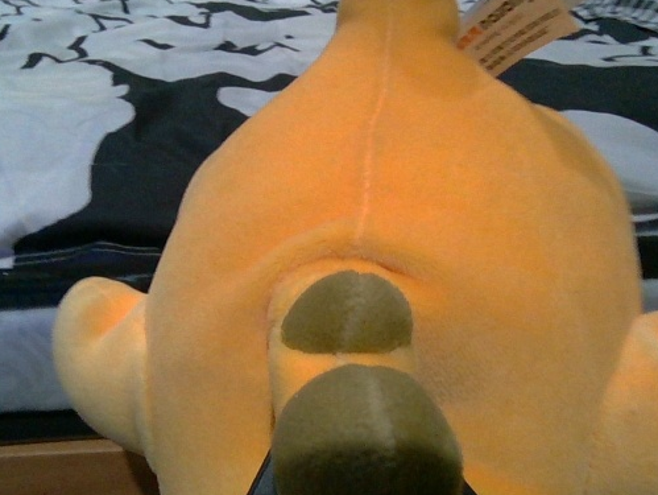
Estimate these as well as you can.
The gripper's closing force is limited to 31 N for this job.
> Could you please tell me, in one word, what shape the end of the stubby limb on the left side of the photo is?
Rounded
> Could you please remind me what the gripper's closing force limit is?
31 N
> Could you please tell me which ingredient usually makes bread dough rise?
Yeast
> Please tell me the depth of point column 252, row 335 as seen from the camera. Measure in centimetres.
The depth is 9.6 cm.
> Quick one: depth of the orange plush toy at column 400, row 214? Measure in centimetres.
The orange plush toy at column 400, row 214 sits about 10.5 cm away.
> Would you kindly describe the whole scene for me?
An orange plush toy with dark olive patches fills most of the view, with a stubby limb on each side and a paper tag near the top. It is in front of or resting on fabric with a bold black and white pattern. A strip of brown, wood-like material is visible at the lower left.
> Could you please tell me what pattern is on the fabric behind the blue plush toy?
The plush toy is actually orange, and the fabric behind it has a black and white pattern.
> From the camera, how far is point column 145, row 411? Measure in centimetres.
Close to 11.6 cm.
